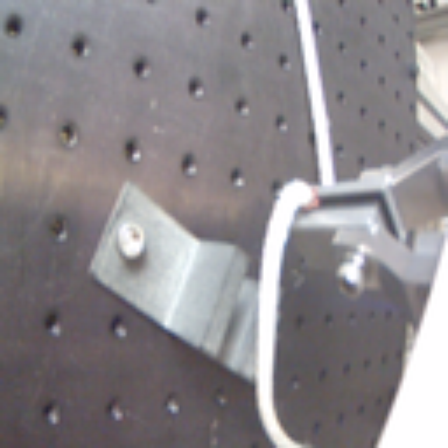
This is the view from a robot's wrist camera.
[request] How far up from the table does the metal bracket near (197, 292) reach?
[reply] 2.8 centimetres
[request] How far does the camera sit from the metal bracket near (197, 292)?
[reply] 13.0 centimetres
